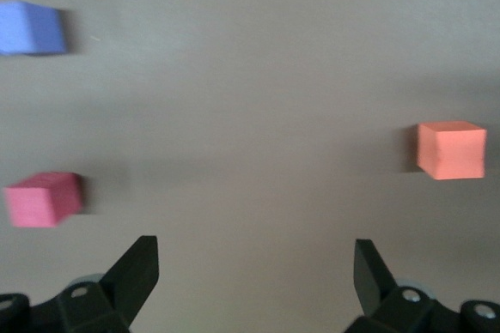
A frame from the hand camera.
Prompt: how far till the fingertips are even with the purple-blue cube located at (31, 31)
Tell me briefly.
Response: About 0.258 m, forward only.

Prompt: For alignment with the purple-blue cube located at (31, 31), how should the TCP move across and up or down in its own frame? Tell me briefly.
Response: Approximately 0.294 m to the left and 0.164 m up.

Prompt: Compute the lateral displacement of the red-pink cube located at (45, 198) from the center of the fingertips. Tell me briefly.
Response: Looks like 0.307 m to the left.

